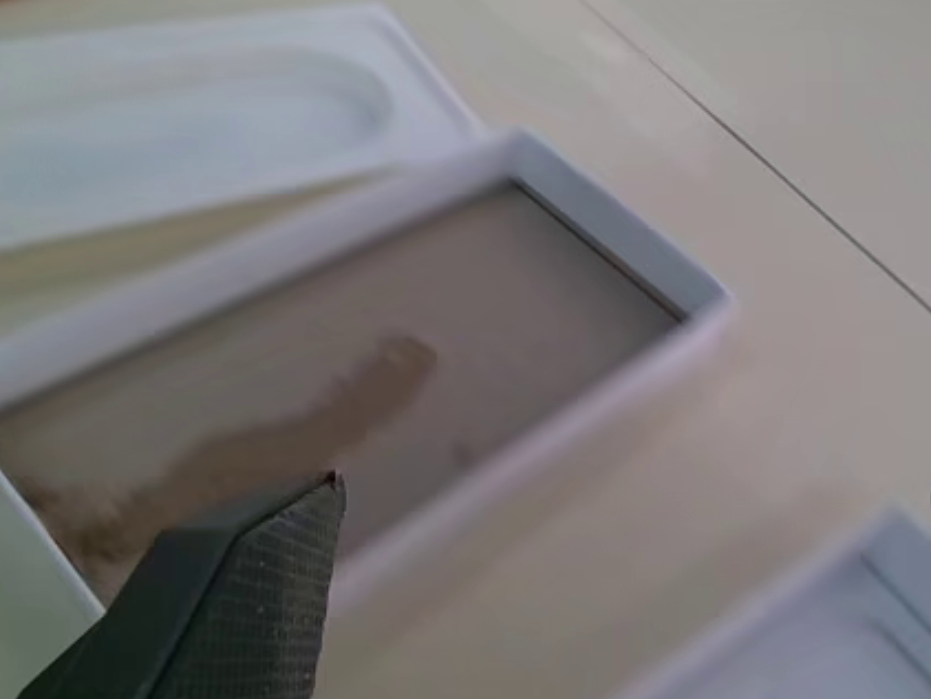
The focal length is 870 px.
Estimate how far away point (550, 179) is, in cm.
28.7
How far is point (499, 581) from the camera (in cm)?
20.2
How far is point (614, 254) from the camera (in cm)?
27.4
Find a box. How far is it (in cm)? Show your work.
Position in the image: (347, 386)
Endpoints: (3, 541), (683, 255)
Size in the image = √((683 − 3)² + (541 − 255)²) = 738 px
Actual size ≈ 19.6 cm
Distance = focal length × actual size ÷ size in the image = 870 × 19.6 ÷ 738 = 23.1 cm
